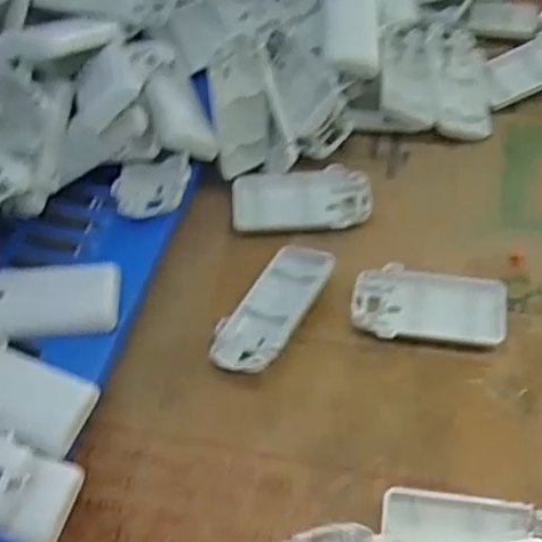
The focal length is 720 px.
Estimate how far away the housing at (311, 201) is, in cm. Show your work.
Edges: (231, 200), (372, 195)
True size: about 10.2 cm
Apparent size = sqrt((372 - 231)^2 + (200 - 195)^2) = 141 px
Distance from the camera = focal length * true size / apparent size = 720 * 10.2 / 141 = 52.1 cm
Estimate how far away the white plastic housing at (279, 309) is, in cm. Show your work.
Edges: (322, 250), (223, 368)
True size: about 10.0 cm
Apparent size = sqrt((322 - 223)^2 + (368 - 250)^2) = 154 px
Distance from the camera = focal length * true size / apparent size = 720 * 10.0 / 154 = 46.8 cm
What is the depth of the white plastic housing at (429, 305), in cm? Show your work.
Edges: (351, 298), (507, 309)
True size: about 10.2 cm
Apparent size = sqrt((507 - 351)^2 + (309 - 298)^2) = 156 px
Distance from the camera = focal length * true size / apparent size = 720 * 10.2 / 156 = 47.1 cm
